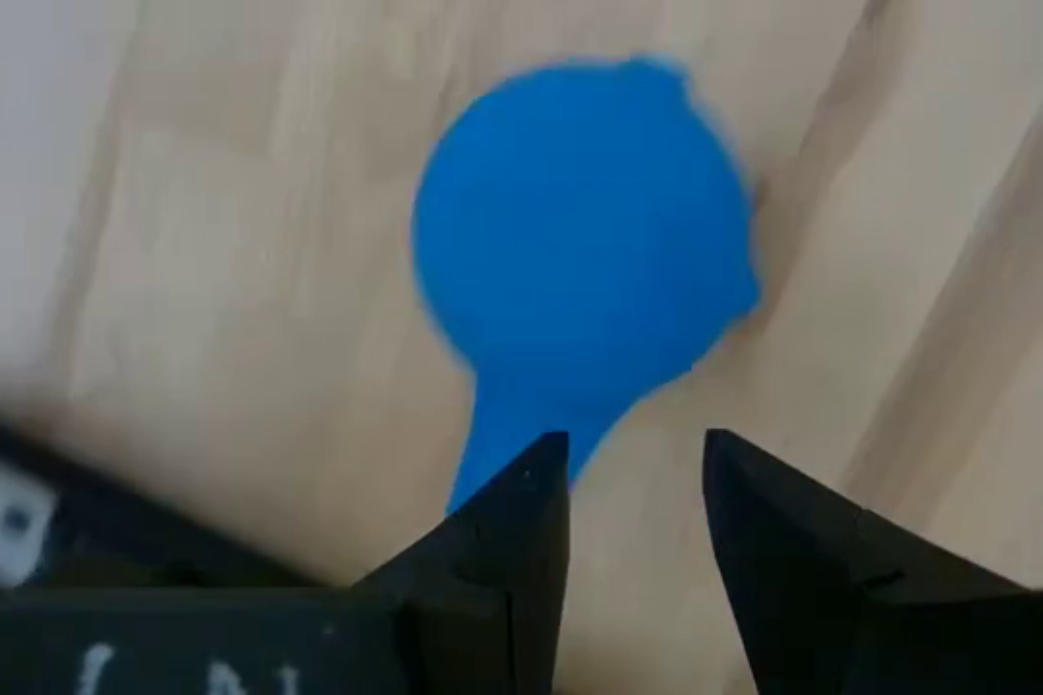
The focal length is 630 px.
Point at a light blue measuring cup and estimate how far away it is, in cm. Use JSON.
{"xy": [590, 242], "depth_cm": 15.1}
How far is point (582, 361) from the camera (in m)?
0.159
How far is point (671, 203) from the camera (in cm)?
14.8
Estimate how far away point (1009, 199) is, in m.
0.154
